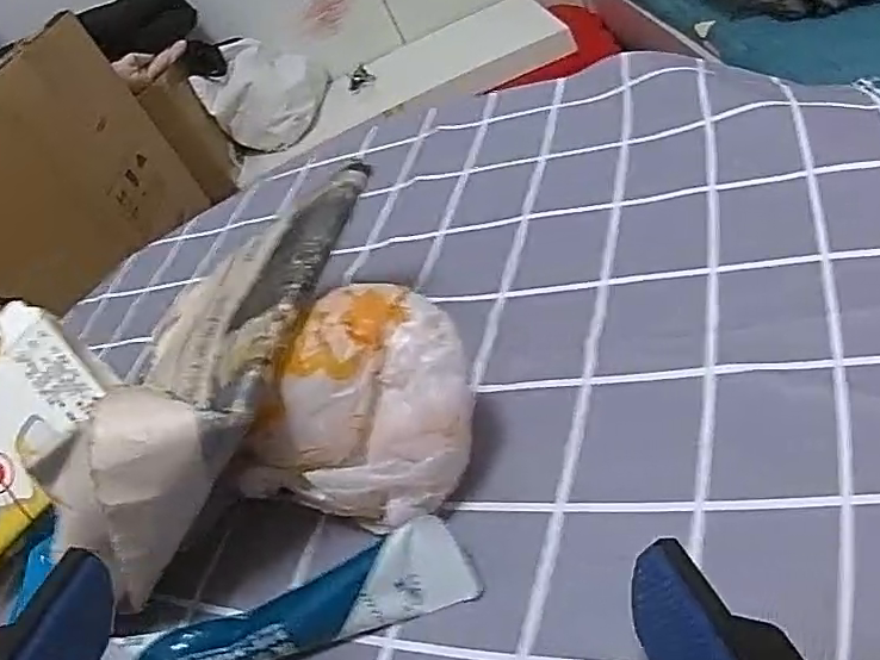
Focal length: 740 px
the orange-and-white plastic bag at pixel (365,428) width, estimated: 4.5 centimetres.
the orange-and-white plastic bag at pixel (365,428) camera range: 16.5 centimetres.
